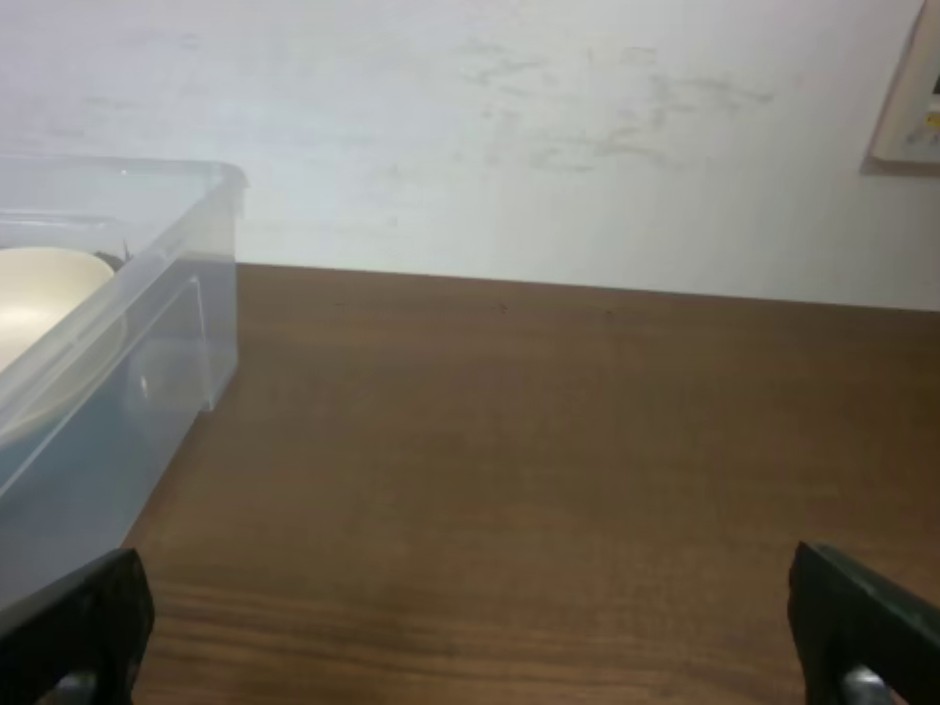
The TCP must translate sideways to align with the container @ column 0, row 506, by 0.148 metres left.
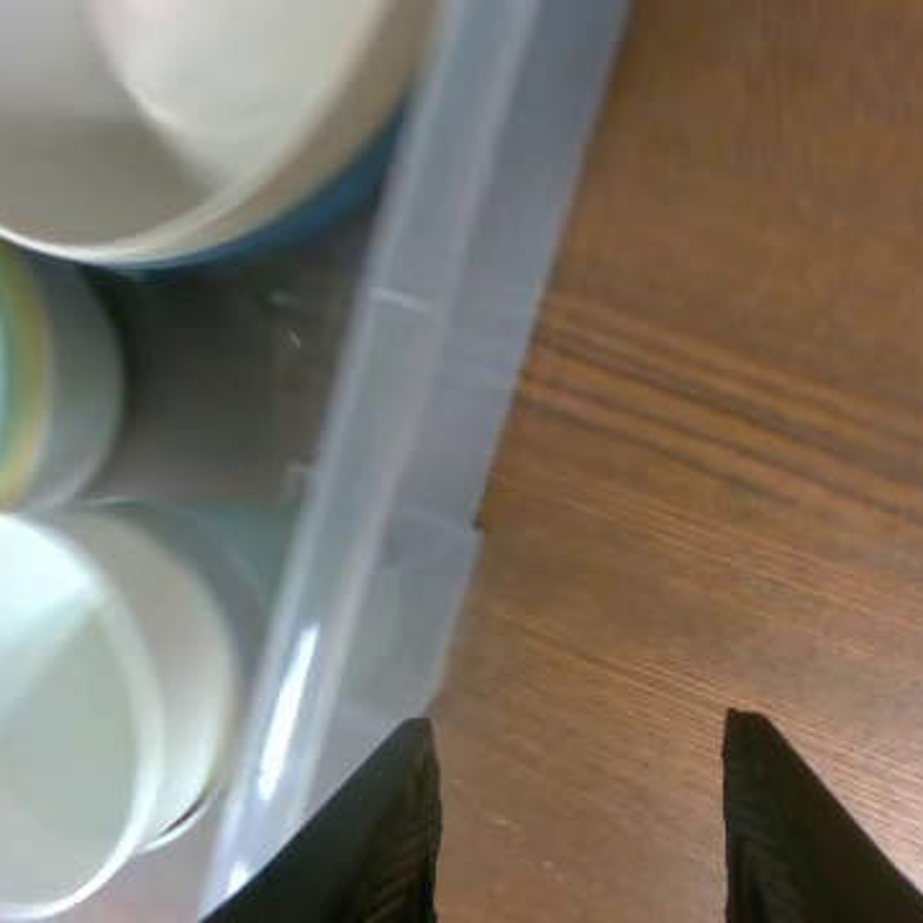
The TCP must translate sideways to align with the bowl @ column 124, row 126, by 0.143 metres left.
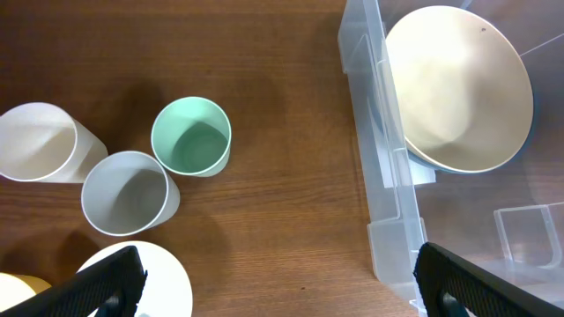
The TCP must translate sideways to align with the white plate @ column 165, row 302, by 0.127 metres left.
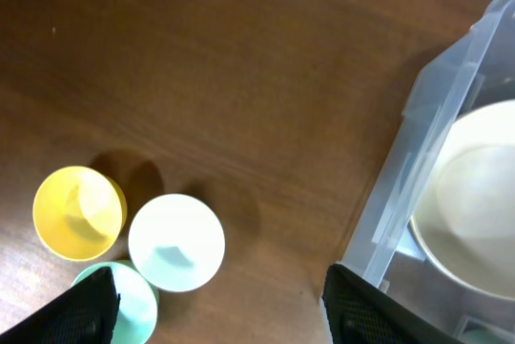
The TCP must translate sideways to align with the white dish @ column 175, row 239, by 0.067 metres left.
